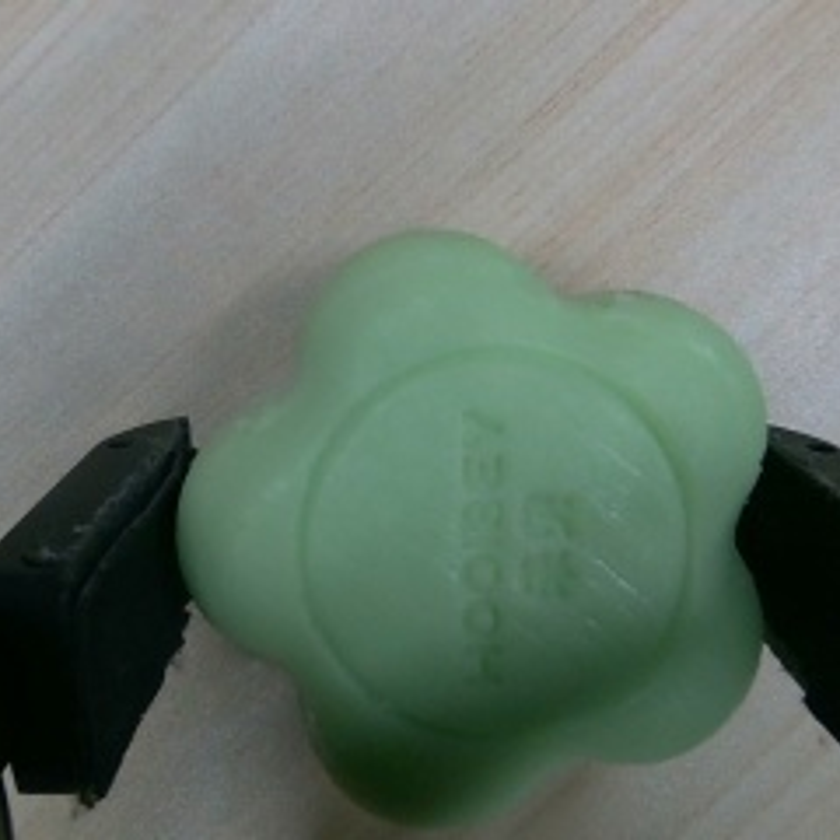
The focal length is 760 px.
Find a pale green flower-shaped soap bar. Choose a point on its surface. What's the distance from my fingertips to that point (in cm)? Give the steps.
Where the fingertips would meet: pixel (457, 470), depth ≈ 11.4 cm
Pale green flower-shaped soap bar: pixel (460, 512), depth ≈ 6.8 cm
Forward = object depth - fingertip depth = 6.8 - 11.4 = -4.6 cm
Right of the fingertips ≈ -0.4 cm
Down from the fingertips ≈ 0.1 cm
Distance = √(forward² + right² + down²) = √((-4.6)² + (-0.4)² + 0.1²) = 4.6 cm
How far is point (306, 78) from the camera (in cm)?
10.7
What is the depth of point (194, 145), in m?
0.108
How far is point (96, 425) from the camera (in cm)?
11.0
